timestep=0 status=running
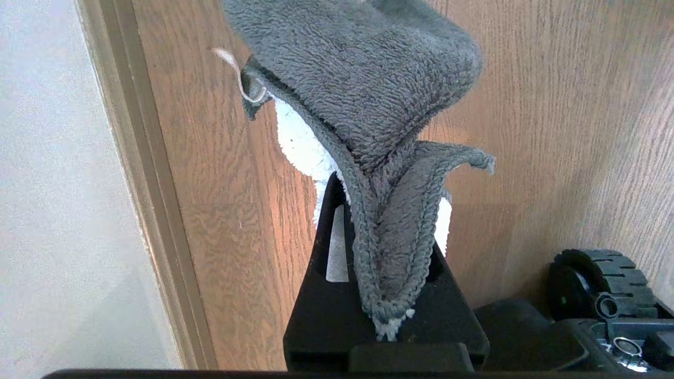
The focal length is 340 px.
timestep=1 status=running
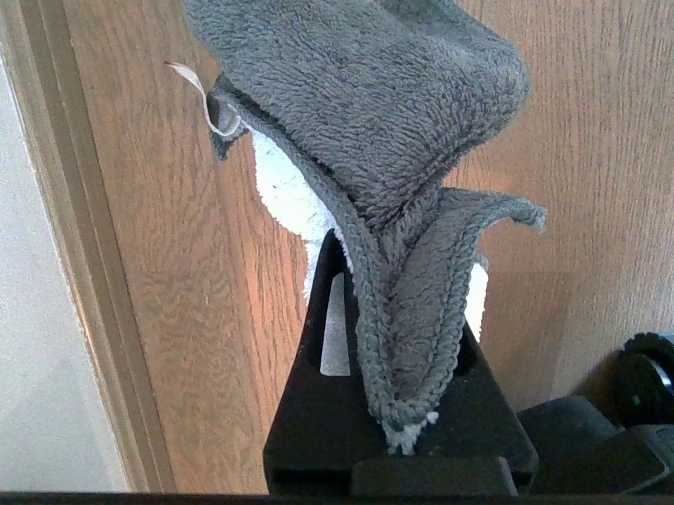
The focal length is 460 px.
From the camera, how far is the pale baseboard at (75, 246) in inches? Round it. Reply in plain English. I'd estimate 17 inches.
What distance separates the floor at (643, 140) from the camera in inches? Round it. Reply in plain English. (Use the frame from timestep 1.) That's 18 inches.
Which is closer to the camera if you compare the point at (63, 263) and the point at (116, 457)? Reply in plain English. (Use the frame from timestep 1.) The point at (63, 263) is the nearer one.
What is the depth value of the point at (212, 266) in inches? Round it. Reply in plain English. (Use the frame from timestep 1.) About 20 inches.
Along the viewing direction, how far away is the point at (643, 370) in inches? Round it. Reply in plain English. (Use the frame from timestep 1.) The point at (643, 370) sits about 19 inches away.
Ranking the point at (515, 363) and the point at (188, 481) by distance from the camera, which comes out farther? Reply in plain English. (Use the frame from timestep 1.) The point at (188, 481) is the farther one.
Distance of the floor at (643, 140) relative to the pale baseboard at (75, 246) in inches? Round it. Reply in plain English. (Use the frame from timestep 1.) Just about 22 inches.
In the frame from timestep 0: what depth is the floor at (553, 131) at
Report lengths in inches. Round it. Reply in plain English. Estimated at 18 inches.
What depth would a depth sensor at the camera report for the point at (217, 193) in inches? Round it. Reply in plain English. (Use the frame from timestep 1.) Depth: 19 inches.
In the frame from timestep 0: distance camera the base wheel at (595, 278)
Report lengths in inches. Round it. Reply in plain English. It's 17 inches away.
